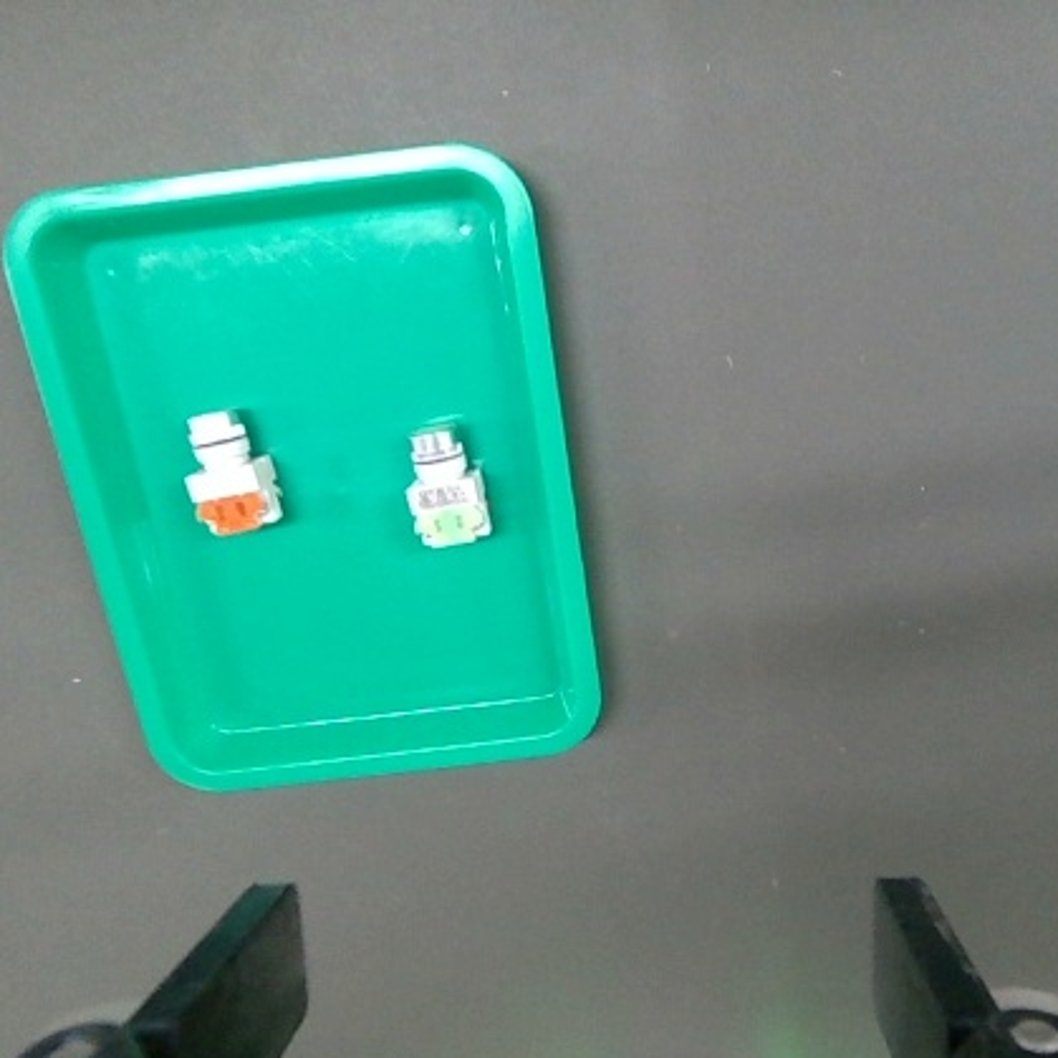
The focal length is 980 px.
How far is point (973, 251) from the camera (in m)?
0.52
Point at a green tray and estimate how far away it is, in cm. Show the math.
Position in the image: (352, 301)
Edges: (260, 170), (345, 775)
Size in the image = √((345 - 260)² + (775 - 170)²) = 611 px
Physical size ≈ 33.0 cm
Depth = focal length × physical size / size in the image = 980 × 33.0 / 611 = 52.9 cm
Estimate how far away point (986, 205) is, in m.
0.51
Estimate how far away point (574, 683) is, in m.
0.56
